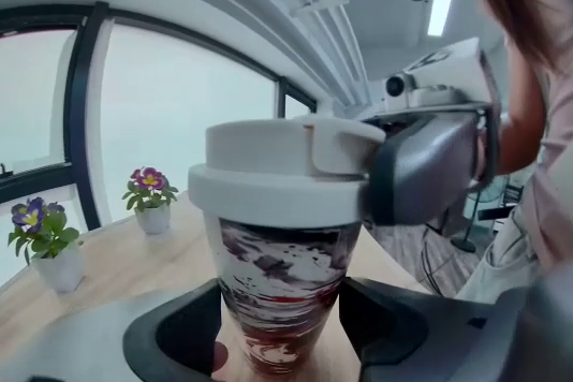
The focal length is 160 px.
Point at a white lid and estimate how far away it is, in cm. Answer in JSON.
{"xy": [278, 173], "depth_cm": 5.6}
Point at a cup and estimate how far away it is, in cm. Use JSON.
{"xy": [280, 276], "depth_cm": 6.8}
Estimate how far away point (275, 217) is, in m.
0.053
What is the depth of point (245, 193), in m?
0.053
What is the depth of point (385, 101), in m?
0.115
